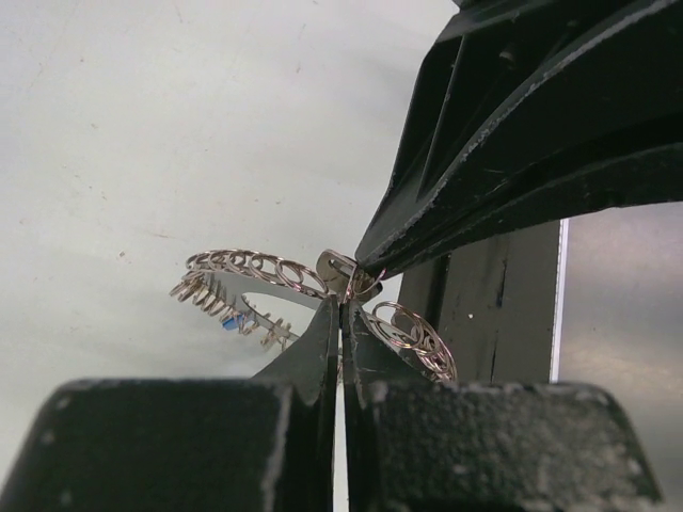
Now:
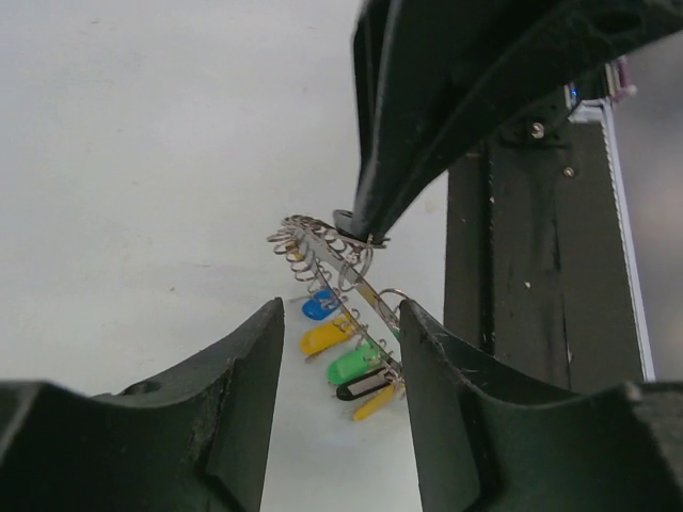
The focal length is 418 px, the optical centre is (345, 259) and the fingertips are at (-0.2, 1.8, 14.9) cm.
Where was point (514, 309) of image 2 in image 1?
[454, 337]
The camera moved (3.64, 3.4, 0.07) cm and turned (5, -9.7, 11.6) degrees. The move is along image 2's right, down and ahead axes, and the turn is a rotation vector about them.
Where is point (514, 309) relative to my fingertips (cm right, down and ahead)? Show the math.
In image 1: (454, 337)
Lens distortion: small
With the camera's turn undone = (454, 337) rotated by (-5, 9.7, -11.6) degrees = (555, 348)
Shift in x = 555 - 514 = 41 px
Pixels from centre = 555 - 345 = 210 px
Depth = (focal length · move right - pixels from centre · move ahead) / shift = (418 · 3.64 - 210 · 0.07) / 41 = (1521.52 - 14.7) / 41 = 1506.82 / 41 = 36.8 cm
Right of the camera ≈ 15.0 cm
Down from the camera ≈ 4.5 cm
Offset = (right, down, depth) - fingertips = (15.0, 4.5, 36.8) - (-0.2, 1.8, 14.9) = (15.2, 2.7, 21.9) cm
Between the fingers? no
